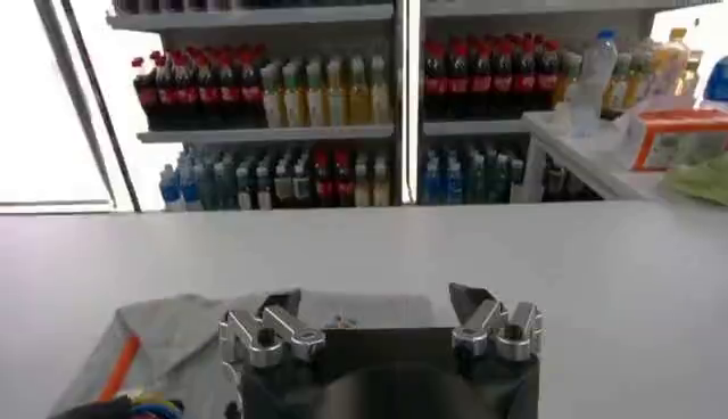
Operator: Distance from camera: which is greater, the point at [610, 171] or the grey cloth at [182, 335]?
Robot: the point at [610, 171]
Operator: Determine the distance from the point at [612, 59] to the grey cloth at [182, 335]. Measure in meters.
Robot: 0.936 m
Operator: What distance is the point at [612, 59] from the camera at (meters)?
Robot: 0.794 m
